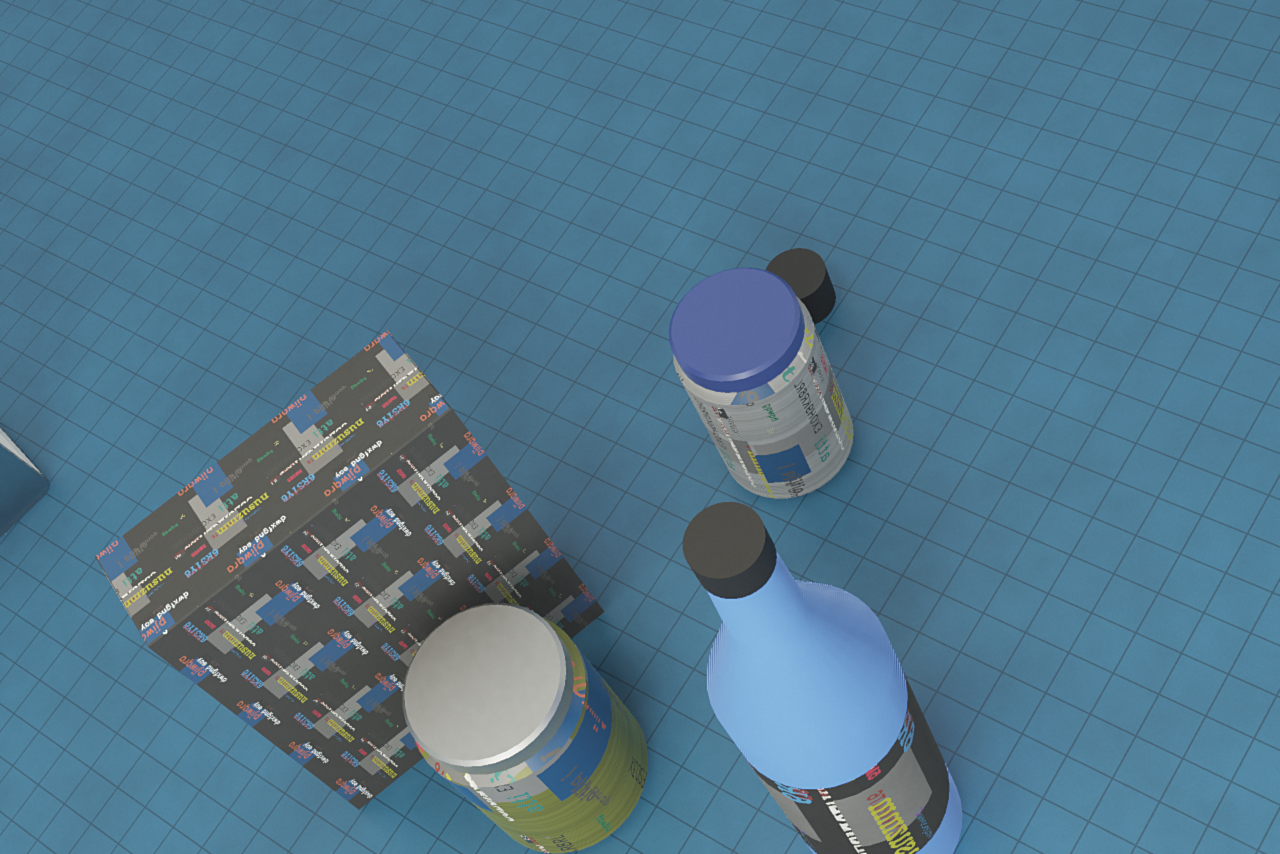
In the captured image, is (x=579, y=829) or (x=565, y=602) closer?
(x=579, y=829)

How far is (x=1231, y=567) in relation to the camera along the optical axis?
888 millimetres

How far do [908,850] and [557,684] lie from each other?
17.5cm

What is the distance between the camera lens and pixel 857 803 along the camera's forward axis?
0.753 m

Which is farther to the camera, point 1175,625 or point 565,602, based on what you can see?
point 565,602

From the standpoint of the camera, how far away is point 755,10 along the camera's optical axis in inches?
46.22

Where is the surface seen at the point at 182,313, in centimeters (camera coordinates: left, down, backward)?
(30.1, -7.5, -119.1)

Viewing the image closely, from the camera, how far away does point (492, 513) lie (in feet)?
2.848

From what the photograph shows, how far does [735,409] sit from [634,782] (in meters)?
0.193

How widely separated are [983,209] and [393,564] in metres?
0.414

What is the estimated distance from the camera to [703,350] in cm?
89.4

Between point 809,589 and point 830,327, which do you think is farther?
point 830,327

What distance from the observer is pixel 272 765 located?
39.18 inches

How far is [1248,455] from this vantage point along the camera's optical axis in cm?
91.5

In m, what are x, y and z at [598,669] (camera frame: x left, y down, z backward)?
(0.022, 0.129, -0.965)

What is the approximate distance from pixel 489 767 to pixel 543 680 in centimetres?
4.6

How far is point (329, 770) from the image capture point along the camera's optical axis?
36.43 inches
